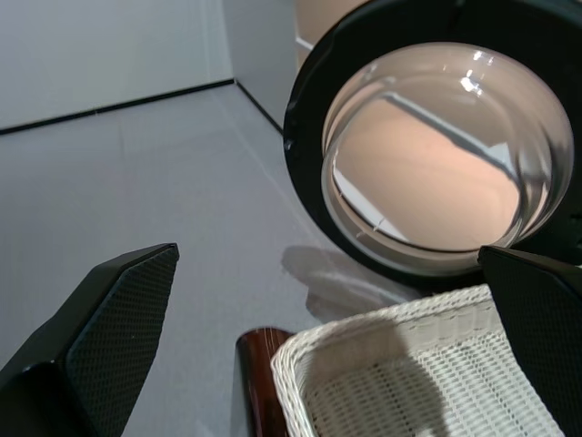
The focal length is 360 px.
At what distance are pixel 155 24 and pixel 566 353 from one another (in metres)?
1.742

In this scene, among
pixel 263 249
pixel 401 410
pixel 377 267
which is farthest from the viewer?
pixel 263 249

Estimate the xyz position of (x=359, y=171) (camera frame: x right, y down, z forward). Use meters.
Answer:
(0.091, -0.063, 0.457)

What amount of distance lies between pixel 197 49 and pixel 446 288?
155.3cm

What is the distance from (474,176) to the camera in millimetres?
390

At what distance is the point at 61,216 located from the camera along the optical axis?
1.066 metres

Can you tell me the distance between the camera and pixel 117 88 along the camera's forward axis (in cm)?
156.3

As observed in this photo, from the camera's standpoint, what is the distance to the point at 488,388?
0.358m

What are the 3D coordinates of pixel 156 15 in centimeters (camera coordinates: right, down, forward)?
(-53.6, -84.4, 145.5)

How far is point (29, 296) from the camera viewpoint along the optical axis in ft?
2.812

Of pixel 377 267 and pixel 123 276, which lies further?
pixel 377 267

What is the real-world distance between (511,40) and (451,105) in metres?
0.073

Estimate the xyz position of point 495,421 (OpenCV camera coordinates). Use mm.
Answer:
(197, 191, 336)

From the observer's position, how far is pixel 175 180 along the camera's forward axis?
3.900ft

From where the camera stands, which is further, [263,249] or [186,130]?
[186,130]

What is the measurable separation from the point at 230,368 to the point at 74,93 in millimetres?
1381

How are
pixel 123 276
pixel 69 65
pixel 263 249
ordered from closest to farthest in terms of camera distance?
pixel 123 276, pixel 263 249, pixel 69 65

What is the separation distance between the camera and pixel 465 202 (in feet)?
1.353

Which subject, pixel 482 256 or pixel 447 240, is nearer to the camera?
pixel 482 256

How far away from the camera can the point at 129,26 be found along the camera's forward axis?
4.712 ft

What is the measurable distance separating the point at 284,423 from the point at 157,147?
4.077 ft

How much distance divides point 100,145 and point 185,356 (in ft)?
3.232

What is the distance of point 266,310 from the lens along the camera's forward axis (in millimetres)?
812
